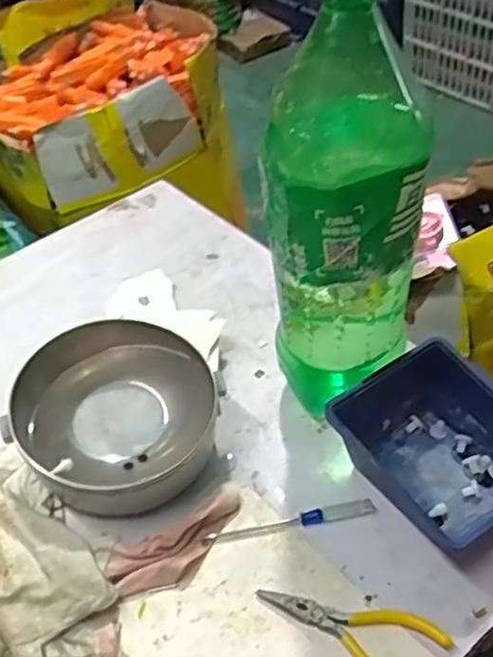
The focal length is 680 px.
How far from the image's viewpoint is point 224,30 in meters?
2.386

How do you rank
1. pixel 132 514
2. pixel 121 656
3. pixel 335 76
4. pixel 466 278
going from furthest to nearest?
pixel 466 278
pixel 132 514
pixel 121 656
pixel 335 76

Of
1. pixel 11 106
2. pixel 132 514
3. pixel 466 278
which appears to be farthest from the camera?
pixel 11 106

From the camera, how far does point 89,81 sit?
0.965m

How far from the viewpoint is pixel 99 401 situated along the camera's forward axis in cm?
53.9

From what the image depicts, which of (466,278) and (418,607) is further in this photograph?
(466,278)

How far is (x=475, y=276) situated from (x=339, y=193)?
0.269 metres

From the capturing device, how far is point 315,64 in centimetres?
38.5

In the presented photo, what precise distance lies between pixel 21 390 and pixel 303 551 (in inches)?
9.26

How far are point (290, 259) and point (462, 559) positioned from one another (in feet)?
0.779

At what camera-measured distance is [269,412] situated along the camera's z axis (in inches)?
22.16

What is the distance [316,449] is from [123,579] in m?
0.176

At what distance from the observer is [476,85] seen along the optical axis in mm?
1993

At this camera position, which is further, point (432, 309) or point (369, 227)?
point (432, 309)

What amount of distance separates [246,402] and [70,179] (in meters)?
0.484

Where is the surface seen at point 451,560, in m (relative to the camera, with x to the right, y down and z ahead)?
(0.143, 0.161, 0.445)

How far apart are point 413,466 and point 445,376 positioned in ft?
0.246

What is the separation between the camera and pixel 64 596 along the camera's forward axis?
435 millimetres

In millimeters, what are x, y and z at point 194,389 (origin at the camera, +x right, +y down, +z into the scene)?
(-38, 47, 510)

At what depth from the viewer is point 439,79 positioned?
6.834ft

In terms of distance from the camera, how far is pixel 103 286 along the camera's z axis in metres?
0.688

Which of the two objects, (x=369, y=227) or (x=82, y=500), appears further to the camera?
(x=82, y=500)

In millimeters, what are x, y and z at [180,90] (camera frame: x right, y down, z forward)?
(-80, -297, 910)
